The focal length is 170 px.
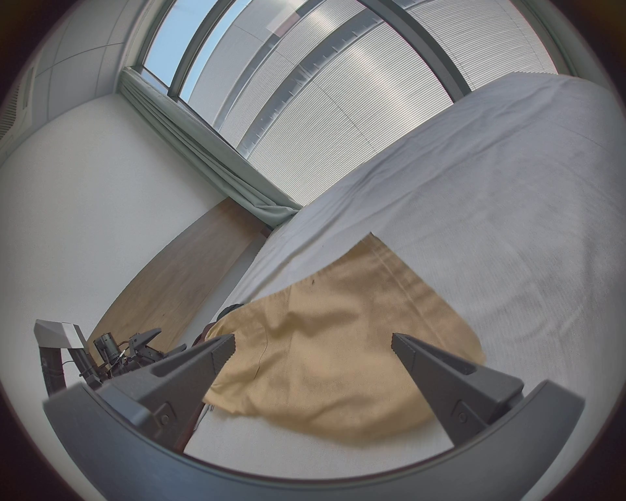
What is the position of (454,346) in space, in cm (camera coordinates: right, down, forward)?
(9.1, 6.1, 7.8)

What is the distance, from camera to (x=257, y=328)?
0.31 m

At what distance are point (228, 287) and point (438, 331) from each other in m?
1.09

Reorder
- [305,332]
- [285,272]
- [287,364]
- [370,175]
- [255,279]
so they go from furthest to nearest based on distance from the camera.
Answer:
[255,279] → [370,175] → [285,272] → [305,332] → [287,364]

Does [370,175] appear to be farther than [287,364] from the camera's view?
Yes

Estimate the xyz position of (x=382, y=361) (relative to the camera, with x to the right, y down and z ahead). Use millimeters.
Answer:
(60, 92, 121)

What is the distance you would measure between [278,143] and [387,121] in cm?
70.4

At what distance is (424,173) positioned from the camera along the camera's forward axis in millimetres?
302

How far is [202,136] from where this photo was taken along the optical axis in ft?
3.06

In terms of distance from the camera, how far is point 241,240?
1.18 metres

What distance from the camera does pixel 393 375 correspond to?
10.3cm

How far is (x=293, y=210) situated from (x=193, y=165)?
91.7 cm

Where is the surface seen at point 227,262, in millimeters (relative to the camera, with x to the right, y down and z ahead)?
(-555, 70, 1046)

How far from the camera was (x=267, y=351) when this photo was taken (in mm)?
258

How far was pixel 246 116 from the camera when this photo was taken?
936 mm

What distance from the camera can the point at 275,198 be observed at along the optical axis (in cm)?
118.5

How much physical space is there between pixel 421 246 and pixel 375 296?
0.09 meters

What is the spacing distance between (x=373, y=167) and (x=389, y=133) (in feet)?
1.44

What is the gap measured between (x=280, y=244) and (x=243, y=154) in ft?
2.70

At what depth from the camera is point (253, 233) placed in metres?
1.27

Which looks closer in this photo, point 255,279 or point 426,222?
point 426,222

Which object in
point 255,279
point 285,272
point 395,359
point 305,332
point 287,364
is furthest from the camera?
point 255,279

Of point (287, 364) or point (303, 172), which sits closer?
point (287, 364)
